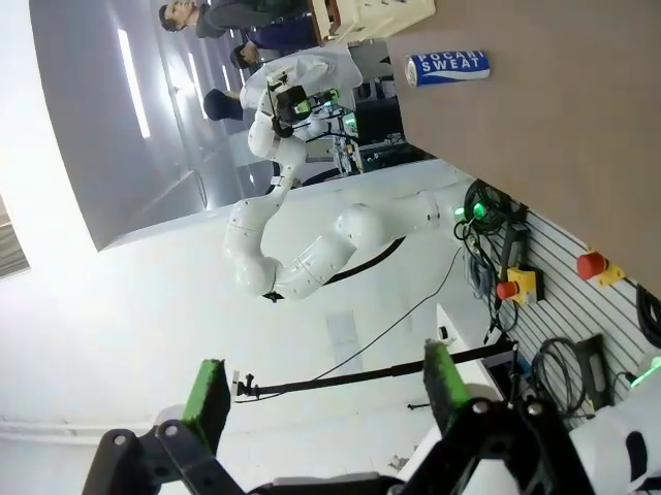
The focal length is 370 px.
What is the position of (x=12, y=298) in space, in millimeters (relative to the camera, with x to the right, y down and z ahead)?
(-2418, 334, 2054)

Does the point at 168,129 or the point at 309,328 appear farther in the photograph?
the point at 168,129

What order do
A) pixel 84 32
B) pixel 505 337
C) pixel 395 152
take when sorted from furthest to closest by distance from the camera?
pixel 395 152
pixel 84 32
pixel 505 337

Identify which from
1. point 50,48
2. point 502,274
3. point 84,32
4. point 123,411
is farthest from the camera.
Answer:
point 123,411

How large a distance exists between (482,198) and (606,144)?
1.940 ft

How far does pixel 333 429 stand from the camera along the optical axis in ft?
8.884

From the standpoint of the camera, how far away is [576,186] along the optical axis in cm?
38.4

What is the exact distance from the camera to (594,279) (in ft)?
1.793

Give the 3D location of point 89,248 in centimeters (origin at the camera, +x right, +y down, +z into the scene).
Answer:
(-150.1, -4.2, 196.5)

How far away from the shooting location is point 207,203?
4.010 meters

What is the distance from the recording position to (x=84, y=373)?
236.9 centimetres

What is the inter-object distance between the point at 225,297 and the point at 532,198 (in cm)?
192.8

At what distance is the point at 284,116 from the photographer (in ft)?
3.024

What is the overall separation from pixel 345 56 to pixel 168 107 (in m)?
2.377

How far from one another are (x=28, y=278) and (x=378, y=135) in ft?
9.789

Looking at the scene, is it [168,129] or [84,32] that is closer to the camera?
[84,32]

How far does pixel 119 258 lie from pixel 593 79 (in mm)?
2333

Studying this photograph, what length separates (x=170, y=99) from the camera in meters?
3.437

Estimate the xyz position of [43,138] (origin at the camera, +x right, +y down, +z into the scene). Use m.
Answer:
(-1.717, -0.697, 1.662)

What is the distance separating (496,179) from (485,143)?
68 millimetres

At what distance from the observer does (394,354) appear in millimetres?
2414

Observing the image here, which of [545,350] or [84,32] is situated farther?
[84,32]

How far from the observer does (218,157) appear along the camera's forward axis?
4560 mm
